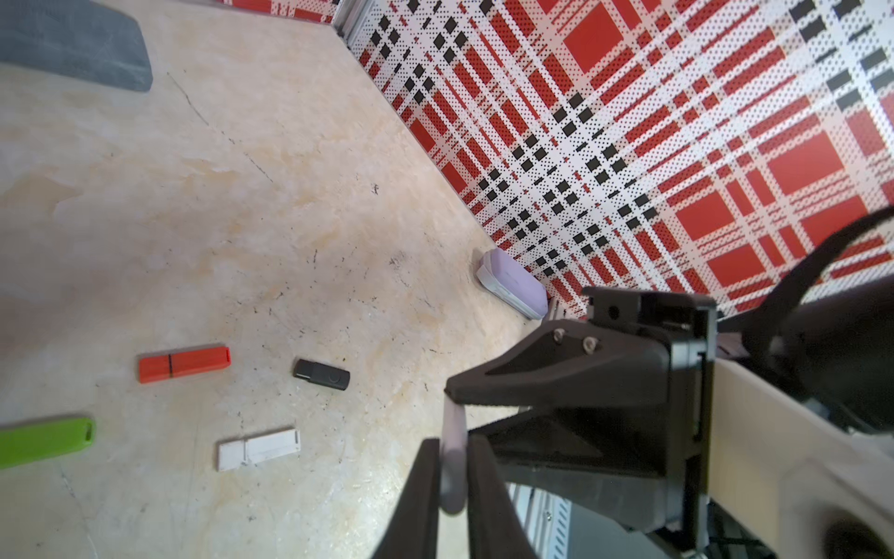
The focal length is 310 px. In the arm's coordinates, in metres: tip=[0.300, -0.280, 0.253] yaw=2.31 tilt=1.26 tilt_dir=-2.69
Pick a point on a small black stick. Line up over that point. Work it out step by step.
Small black stick: pixel (322, 375)
Spot straight below the gripper: (452, 454)
Offset right in the image ≈ 0.030 m (as if seen from straight overhead; perspective puts the point's pixel left of the landing spot)
Offset up in the image ≈ 0.105 m
Image right, in the arm's axes = (cos(yaw), sin(yaw)) = (cos(2.31), sin(2.31)) = (-0.674, 0.739)
Image up, in the arm's axes = (-sin(yaw), cos(yaw)) = (-0.739, -0.674)
Move = offset right · image right + offset up · image up = 0.030 · (-0.674, 0.739) + 0.105 · (-0.739, -0.674) = (-0.098, -0.049) m
Target = tip + move = (0.300, -0.280) + (-0.098, -0.049) = (0.202, -0.329) m
Distance to move = √((-0.098)² + (-0.049)²) = 0.110 m
Lined up before moving (within 0.02 m)? 0.110 ≥ 0.02, so no
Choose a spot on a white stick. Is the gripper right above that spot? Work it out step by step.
White stick: pixel (259, 448)
Spot straight below the gripper: (452, 454)
Offset right in the image ≈ -0.003 m
Offset up in the image ≈ 0.039 m
Image right, in the arm's axes = (cos(yaw), sin(yaw)) = (cos(2.31), sin(2.31)) = (-0.674, 0.739)
Image up, in the arm's axes = (-sin(yaw), cos(yaw)) = (-0.739, -0.674)
Move = offset right · image right + offset up · image up = -0.003 · (-0.674, 0.739) + 0.039 · (-0.739, -0.674) = (-0.027, -0.029) m
Target = tip + move = (0.300, -0.280) + (-0.027, -0.029) = (0.273, -0.309) m
Distance to move = √((-0.027)² + (-0.029)²) = 0.040 m
Lined up (within 0.02 m)? 0.040 ≥ 0.02, so no
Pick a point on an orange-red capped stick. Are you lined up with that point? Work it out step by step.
Orange-red capped stick: pixel (184, 363)
Spot straight below the gripper: (452, 454)
Offset right in the image ≈ -0.077 m
Offset up in the image ≈ 0.085 m
Image right, in the arm's axes = (cos(yaw), sin(yaw)) = (cos(2.31), sin(2.31)) = (-0.674, 0.739)
Image up, in the arm's axes = (-sin(yaw), cos(yaw)) = (-0.739, -0.674)
Move = offset right · image right + offset up · image up = -0.077 · (-0.674, 0.739) + 0.085 · (-0.739, -0.674) = (-0.011, -0.114) m
Target = tip + move = (0.300, -0.280) + (-0.011, -0.114) = (0.289, -0.394) m
Distance to move = √((-0.011)² + (-0.114)²) = 0.115 m
Lined up (within 0.02 m)? 0.115 ≥ 0.02, so no
